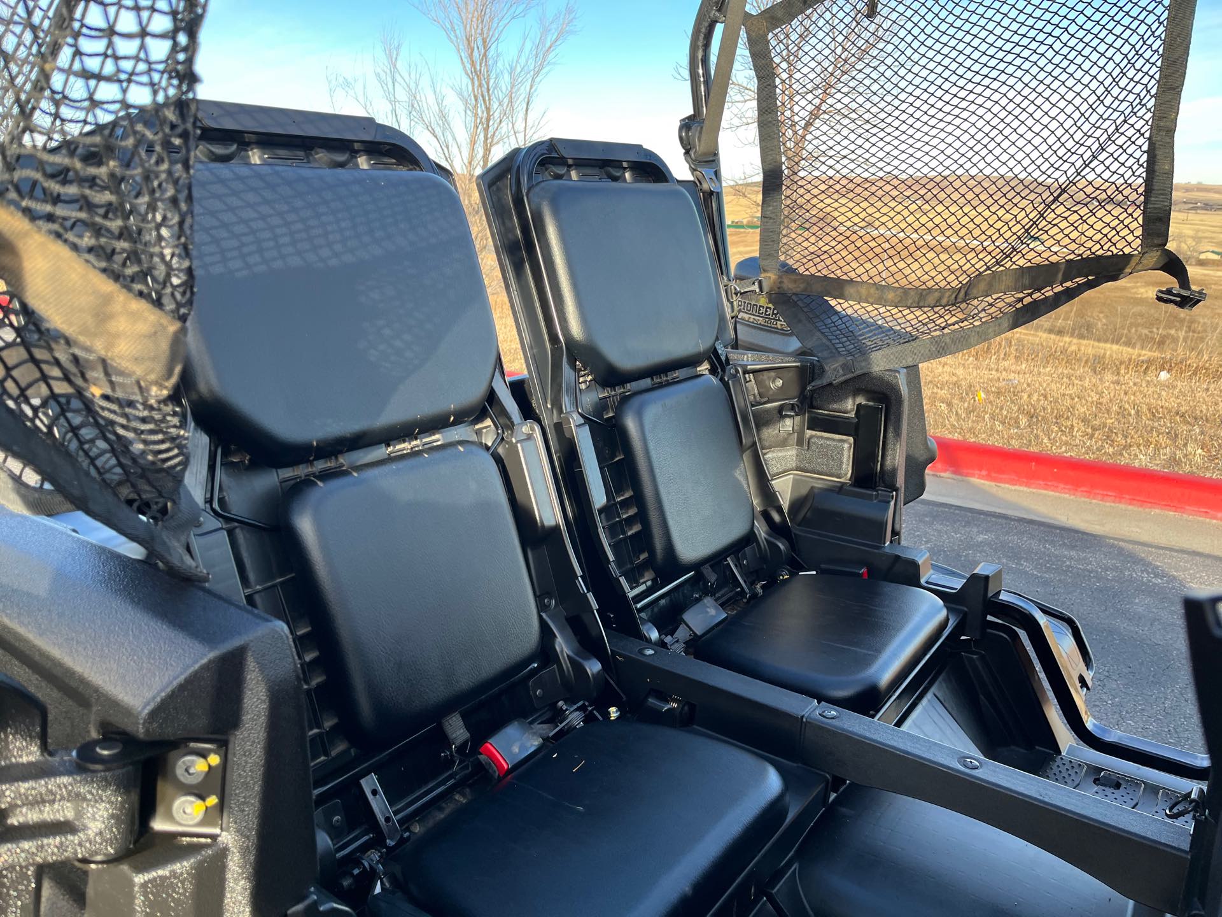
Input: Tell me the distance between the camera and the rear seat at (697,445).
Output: 191 cm
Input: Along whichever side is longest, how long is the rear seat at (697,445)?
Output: 103 cm
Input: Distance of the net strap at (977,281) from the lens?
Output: 163 cm
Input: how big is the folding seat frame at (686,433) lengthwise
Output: 103 cm
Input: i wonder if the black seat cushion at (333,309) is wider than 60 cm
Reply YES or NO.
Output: NO
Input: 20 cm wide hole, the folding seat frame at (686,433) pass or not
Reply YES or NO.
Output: NO
